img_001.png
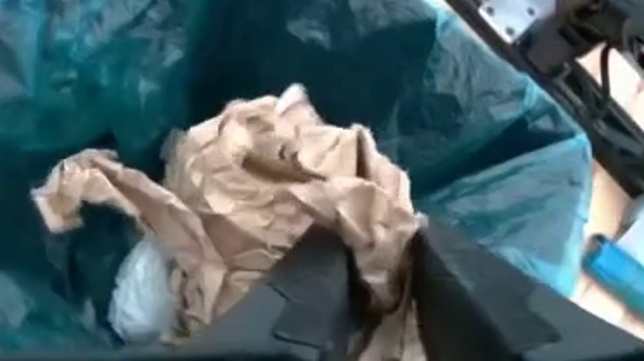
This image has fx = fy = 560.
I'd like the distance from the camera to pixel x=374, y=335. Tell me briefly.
Depth: 10 cm.
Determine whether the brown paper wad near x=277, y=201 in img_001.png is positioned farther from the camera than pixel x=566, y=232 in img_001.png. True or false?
false
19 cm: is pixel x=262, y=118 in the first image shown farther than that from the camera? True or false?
false
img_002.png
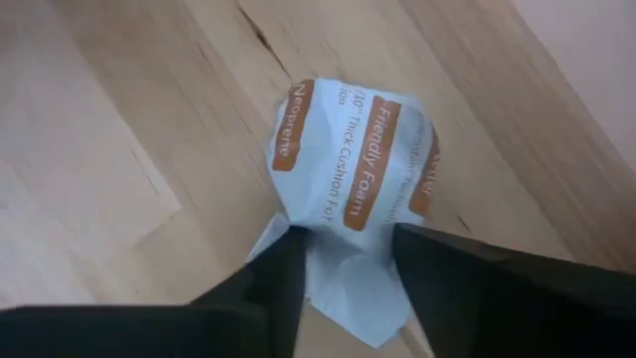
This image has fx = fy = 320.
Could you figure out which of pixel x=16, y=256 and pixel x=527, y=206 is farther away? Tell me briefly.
Pixel x=16, y=256 is the farther one.
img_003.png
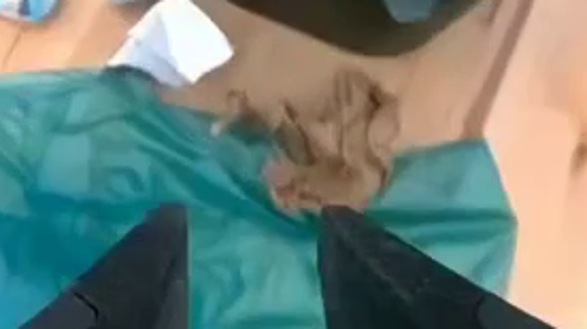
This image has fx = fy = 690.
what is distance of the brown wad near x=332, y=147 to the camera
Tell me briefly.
Close to 35 cm.
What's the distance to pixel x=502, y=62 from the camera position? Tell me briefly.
Approximately 40 cm.
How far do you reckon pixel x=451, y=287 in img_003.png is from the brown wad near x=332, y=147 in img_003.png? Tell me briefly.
Looks like 27 cm.
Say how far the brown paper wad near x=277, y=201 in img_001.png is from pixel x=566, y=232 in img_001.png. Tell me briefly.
I'd say 13 cm.
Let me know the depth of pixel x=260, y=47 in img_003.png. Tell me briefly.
38 cm, roughly.
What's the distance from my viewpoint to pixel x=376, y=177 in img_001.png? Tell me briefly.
Approximately 11 cm.
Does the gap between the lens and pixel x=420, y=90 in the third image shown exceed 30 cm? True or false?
true
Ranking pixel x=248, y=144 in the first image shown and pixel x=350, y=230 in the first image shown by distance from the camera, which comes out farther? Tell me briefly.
Pixel x=248, y=144 in the first image shown is further.
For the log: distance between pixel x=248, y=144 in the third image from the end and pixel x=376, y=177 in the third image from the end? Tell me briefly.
I get 3 cm.
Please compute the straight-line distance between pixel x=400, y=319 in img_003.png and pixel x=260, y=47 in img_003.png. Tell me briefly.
About 32 cm.
